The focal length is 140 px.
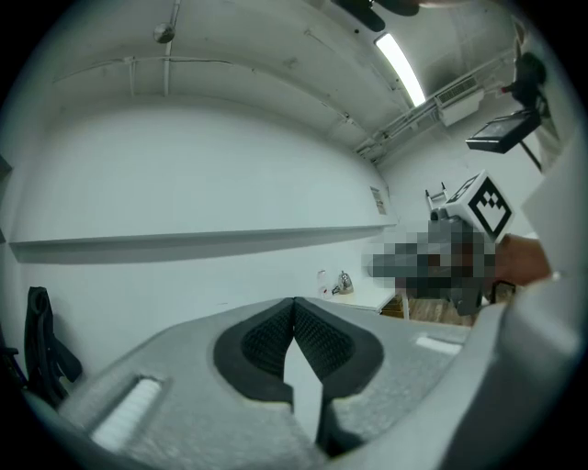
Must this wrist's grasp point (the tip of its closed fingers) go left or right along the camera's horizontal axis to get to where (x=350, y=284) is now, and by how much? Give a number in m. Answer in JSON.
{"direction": "right", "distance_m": 0.581}

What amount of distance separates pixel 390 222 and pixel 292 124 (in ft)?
8.195

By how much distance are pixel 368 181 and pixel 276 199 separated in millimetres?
2193

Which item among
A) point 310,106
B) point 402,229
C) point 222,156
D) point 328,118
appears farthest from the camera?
point 402,229

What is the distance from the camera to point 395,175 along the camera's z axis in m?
2.716

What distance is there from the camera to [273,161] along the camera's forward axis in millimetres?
1260

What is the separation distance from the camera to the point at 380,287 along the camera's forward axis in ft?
3.917

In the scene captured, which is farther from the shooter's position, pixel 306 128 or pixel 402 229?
pixel 402 229

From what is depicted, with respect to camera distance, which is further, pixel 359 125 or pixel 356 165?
pixel 356 165

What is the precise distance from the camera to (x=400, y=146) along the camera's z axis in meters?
2.470

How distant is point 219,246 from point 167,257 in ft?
1.210

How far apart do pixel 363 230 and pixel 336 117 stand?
1.847 metres

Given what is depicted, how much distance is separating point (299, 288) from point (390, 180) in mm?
3317

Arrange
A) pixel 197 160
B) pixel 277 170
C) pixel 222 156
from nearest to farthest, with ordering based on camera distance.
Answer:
1. pixel 197 160
2. pixel 222 156
3. pixel 277 170

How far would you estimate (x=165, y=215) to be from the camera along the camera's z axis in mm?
677

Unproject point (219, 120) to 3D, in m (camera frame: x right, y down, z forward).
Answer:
(-0.732, -1.112, 1.044)

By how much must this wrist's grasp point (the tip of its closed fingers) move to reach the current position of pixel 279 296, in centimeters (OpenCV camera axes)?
(-12.2, 47.4, 97.3)

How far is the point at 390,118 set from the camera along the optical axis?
1.742 meters

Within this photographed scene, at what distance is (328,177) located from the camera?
1671 mm

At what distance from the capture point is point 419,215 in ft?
7.740

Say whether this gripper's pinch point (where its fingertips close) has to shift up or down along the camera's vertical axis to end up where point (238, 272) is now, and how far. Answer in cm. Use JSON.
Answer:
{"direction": "down", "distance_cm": 23.6}

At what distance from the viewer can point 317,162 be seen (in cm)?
164.2

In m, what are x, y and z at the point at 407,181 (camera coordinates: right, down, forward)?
(2.567, -1.177, 2.503)

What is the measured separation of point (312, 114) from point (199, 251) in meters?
2.243

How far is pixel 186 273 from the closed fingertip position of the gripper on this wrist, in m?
1.009

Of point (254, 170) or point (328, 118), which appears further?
point (328, 118)

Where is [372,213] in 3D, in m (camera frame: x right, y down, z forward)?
(1.294, -0.327, 2.083)
